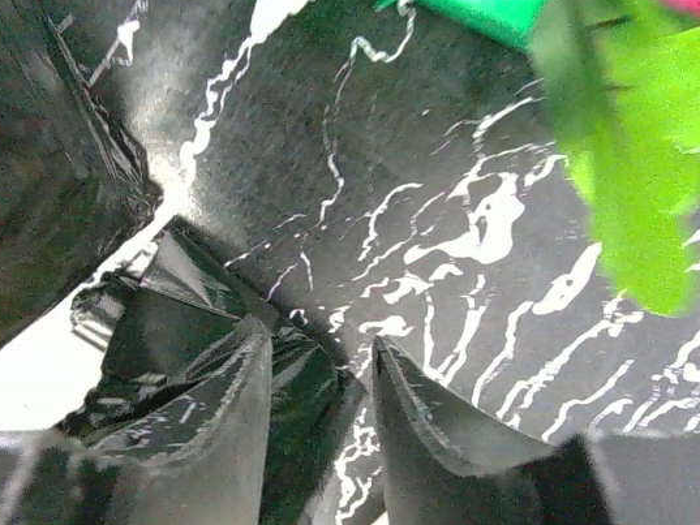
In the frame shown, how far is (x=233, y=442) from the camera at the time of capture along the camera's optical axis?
9.0cm

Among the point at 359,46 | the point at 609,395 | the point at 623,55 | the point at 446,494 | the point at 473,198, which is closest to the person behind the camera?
the point at 446,494

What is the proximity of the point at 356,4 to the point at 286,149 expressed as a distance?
0.059 metres

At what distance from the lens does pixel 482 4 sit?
0.143 metres

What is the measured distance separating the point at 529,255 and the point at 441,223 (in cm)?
4.9

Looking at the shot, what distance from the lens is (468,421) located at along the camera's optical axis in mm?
84

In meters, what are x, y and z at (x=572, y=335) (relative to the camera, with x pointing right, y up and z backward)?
(0.112, -0.037, -0.260)

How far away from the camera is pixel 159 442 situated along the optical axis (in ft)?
0.239

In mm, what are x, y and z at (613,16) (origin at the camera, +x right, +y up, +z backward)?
(62, 58, -125)

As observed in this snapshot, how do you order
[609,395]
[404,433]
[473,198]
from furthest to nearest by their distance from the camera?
1. [609,395]
2. [473,198]
3. [404,433]

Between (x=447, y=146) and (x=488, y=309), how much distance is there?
0.261ft

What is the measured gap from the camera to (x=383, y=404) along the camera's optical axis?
0.412 feet

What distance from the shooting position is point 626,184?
0.114 meters

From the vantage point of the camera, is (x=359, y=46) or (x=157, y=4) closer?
(x=157, y=4)

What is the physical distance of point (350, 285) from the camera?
0.733ft

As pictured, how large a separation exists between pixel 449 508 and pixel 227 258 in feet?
0.530

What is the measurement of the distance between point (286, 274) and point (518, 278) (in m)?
0.109

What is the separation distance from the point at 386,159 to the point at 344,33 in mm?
50

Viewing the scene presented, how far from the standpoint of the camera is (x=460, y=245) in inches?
9.08

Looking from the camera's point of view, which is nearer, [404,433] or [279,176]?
[404,433]

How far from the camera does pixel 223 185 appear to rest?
199 mm

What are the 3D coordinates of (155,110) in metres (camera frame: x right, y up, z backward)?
(-0.071, 0.056, -0.185)

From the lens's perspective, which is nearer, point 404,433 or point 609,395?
point 404,433
